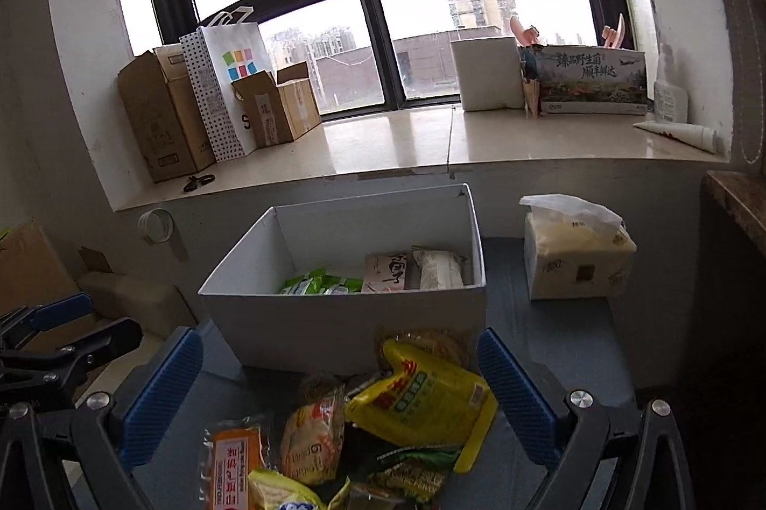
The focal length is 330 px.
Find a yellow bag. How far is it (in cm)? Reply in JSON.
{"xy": [421, 401], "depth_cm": 23.2}
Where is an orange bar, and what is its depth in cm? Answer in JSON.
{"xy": [232, 481], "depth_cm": 23.1}
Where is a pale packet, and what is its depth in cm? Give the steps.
Pixel: (438, 269)
Edge pixels: (419, 268), (462, 266)
Apparent span = √((462 − 419)² + (268 − 266)²) = 43 px
Actual span ≈ 5.3 cm
Depth = focal length × actual span / apparent span = 330 × 5.3 / 43 = 40.7 cm
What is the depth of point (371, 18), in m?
0.839
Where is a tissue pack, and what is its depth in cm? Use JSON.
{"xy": [577, 253], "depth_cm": 29.5}
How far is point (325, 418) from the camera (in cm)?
23.4
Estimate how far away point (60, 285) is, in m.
0.680
